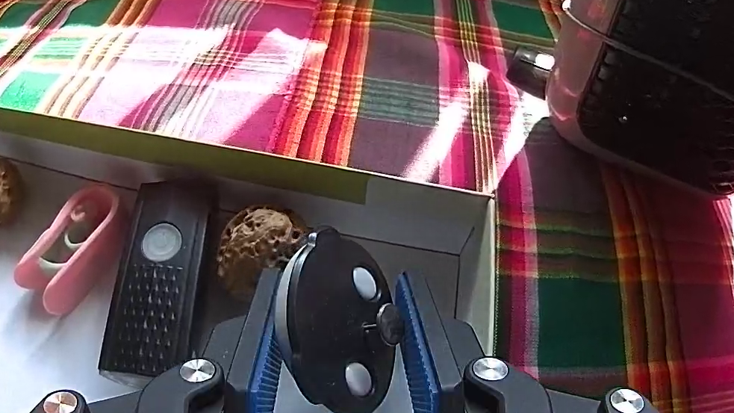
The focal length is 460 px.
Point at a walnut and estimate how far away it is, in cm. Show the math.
Pixel: (259, 237)
Edges: (220, 276), (287, 211)
Size in pixels = sqrt((287 - 220)**2 + (276 - 211)**2) = 93 px
Physical size ~ 2.8 cm
Distance from the camera = focal length * physical size / size in pixels = 460 * 2.8 / 93 = 13.8 cm
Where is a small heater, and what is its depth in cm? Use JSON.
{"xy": [703, 11], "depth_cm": 11.3}
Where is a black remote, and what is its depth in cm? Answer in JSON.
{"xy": [147, 335], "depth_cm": 11.1}
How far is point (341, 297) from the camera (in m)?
0.107
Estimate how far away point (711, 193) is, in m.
0.156
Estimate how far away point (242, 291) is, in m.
0.129
